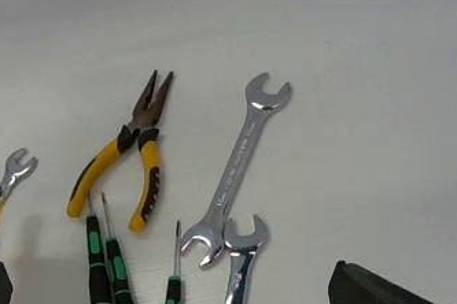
Suppose the camera were aimed squarely at the yellow-and-black long-nose pliers at (x=140, y=132). Which way, left or right, should it pan to center the large silver wrench at (x=262, y=104)?
Right
Looking from the camera, where would a wedge on the slim screwdriver at (x=98, y=277) stop it from drifting sideways into the large silver wrench at (x=262, y=104), right or left?
Right
Reading the photo right to left like a line of Arabic text, do you come to the slim screwdriver at (x=98, y=277) before or after the photo's centre?
After
